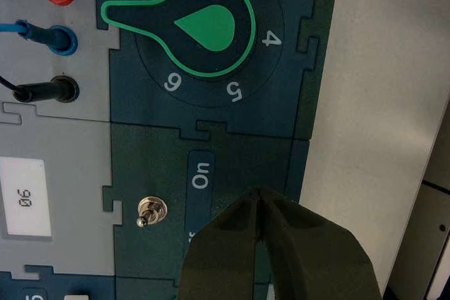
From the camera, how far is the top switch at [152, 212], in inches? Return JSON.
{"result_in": 6.1}
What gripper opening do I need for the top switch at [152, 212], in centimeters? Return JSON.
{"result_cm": 1.7}
